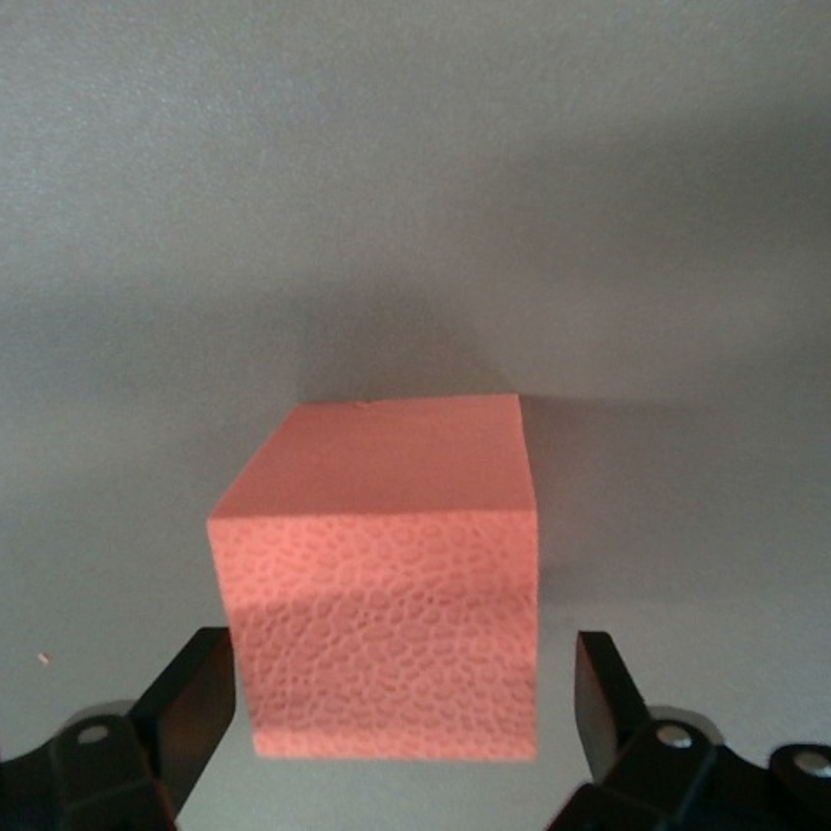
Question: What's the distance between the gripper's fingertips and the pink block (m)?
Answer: 0.063 metres

